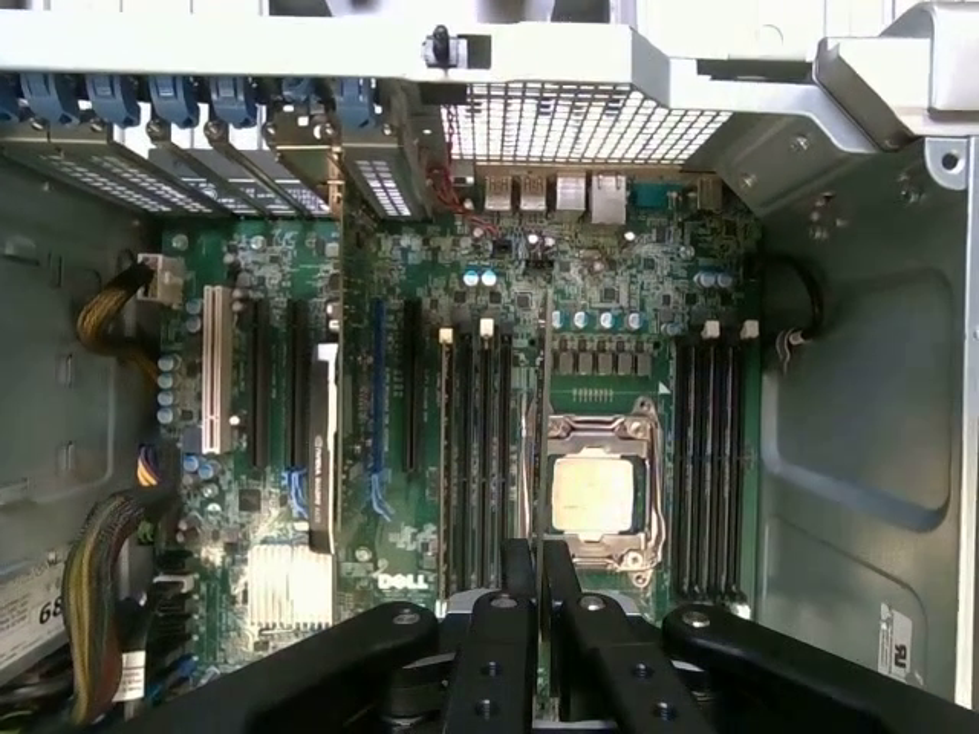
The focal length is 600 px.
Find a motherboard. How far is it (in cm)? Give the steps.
Pixel: (392, 398)
Edge pixels: (180, 444), (755, 409)
Size in pixels = √((755 − 180)² + (444 − 409)²) = 576 px
Real size ≈ 30.6 cm
Depth = focal length × real size ÷ size in pixels = 600 × 30.6 ÷ 576 = 31.9 cm
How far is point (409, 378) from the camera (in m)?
0.319
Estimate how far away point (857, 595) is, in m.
0.237
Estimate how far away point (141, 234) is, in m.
0.311
